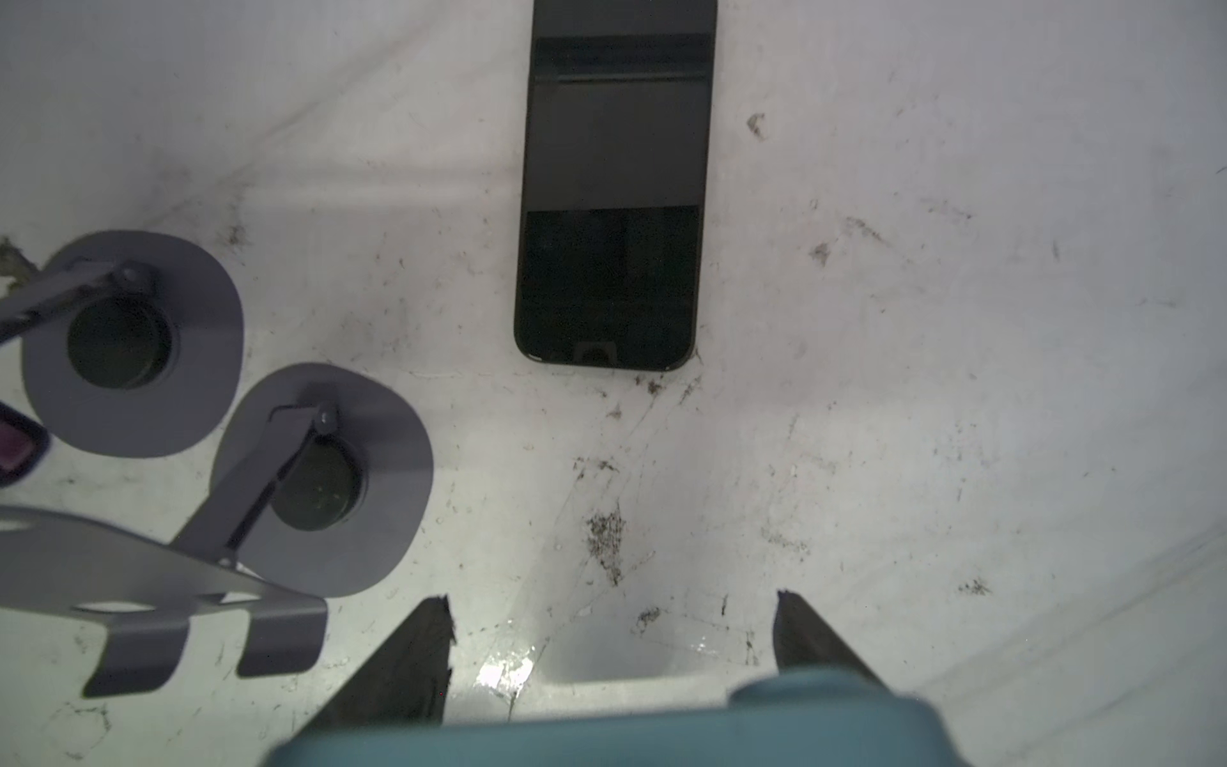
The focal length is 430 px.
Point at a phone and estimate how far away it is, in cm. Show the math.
Location: (624, 57)
Edge pixels: (524, 175), (705, 186)
Size in the image = sqrt((705 - 524)^2 + (186 - 175)^2) = 181 px
Physical size: about 7.1 cm
Distance from the camera = focal length * physical size / size in the image = 430 * 7.1 / 181 = 16.9 cm
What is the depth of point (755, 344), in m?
0.178
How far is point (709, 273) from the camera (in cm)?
17.8
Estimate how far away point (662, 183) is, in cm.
16.9
